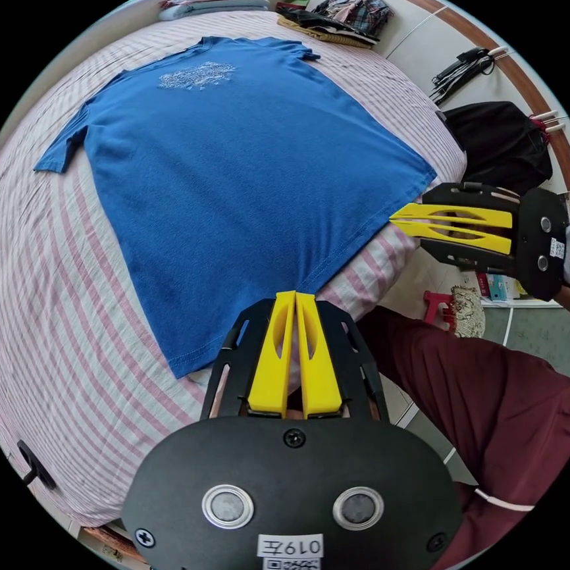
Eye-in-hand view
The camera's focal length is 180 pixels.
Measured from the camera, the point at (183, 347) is 208 millimeters away.
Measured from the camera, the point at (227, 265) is 236 millimeters away.
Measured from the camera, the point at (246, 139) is 247 millimeters away.
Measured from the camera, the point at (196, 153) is 239 millimeters away.
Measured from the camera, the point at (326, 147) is 281 millimeters away.
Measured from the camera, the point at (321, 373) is 71 millimeters away.
